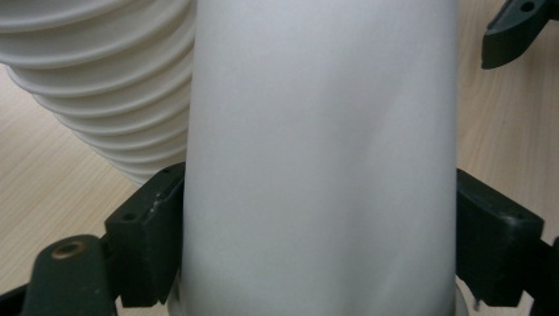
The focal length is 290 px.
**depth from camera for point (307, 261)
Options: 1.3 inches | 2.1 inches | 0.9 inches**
2.1 inches

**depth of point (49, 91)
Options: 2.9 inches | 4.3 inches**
4.3 inches

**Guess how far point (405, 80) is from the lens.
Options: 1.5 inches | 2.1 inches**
2.1 inches

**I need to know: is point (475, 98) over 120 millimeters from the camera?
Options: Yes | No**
Yes

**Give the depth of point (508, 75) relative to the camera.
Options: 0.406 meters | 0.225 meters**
0.225 meters

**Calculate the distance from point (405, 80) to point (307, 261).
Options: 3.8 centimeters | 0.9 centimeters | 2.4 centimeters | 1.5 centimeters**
3.8 centimeters

